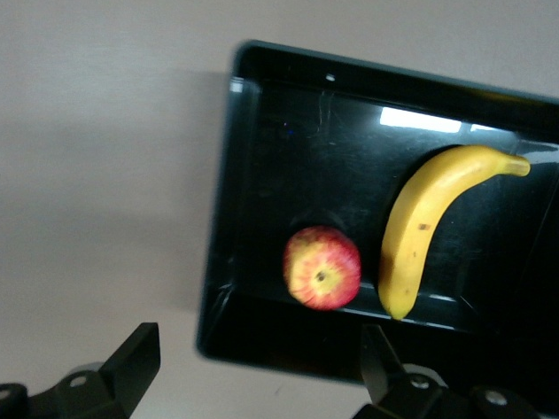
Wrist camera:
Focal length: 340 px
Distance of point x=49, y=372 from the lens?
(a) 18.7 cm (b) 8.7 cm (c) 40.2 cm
(c) 40.2 cm
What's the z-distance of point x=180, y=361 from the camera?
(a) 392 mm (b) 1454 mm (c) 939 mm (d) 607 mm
(a) 392 mm
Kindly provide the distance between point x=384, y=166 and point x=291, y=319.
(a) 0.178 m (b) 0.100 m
(a) 0.178 m
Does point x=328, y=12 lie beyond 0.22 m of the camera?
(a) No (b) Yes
(b) Yes
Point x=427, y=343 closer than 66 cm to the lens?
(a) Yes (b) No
(a) Yes
